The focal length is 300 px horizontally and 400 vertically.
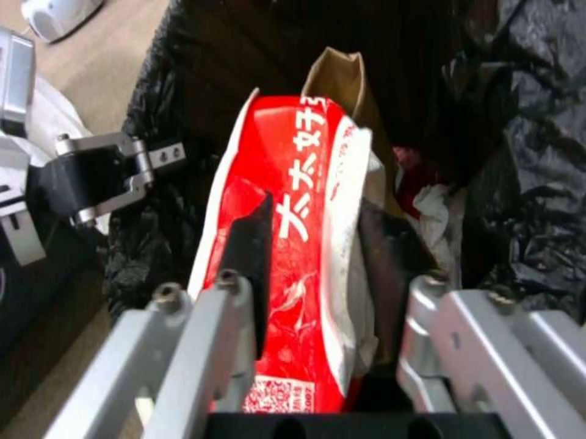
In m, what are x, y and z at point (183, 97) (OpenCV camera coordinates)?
(-0.086, -0.069, 0.226)

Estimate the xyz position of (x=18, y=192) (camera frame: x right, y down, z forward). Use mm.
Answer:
(-152, -10, 161)

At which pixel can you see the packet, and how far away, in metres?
(300, 244), 0.139 metres

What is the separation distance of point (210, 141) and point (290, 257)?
0.464 ft

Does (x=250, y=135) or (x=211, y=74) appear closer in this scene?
(x=250, y=135)

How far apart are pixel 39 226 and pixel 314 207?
15.7 centimetres

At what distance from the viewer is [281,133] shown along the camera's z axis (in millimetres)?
156

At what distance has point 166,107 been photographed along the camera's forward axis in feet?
0.72

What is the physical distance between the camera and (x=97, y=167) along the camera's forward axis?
0.17 metres

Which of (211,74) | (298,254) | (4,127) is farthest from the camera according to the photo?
(211,74)

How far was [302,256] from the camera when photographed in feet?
0.45

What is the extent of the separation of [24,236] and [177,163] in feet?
0.31

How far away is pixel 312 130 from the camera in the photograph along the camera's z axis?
15.1cm

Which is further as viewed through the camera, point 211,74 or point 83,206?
point 211,74

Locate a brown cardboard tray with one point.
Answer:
[342, 79]

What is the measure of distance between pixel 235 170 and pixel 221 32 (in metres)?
0.11

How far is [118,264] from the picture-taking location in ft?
0.68

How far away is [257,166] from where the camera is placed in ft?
0.51

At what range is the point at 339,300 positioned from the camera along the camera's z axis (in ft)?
0.41
